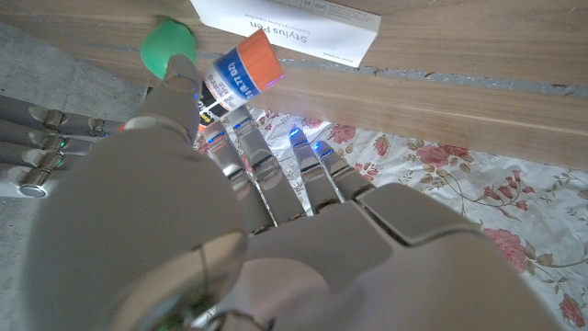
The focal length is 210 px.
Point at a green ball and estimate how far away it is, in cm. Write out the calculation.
Position in the image: (170, 40)
Endpoints: (141, 59), (192, 37)
Size in the image = sqrt((192 - 141)**2 + (59 - 37)**2) = 56 px
Physical size ~ 7.3 cm
Distance = focal length * physical size / size in the image = 210 * 7.3 / 56 = 27.4 cm
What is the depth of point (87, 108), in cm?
70.6
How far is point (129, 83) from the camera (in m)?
0.787
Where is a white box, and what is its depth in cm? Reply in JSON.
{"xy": [319, 28], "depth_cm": 19.6}
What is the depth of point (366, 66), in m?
0.259
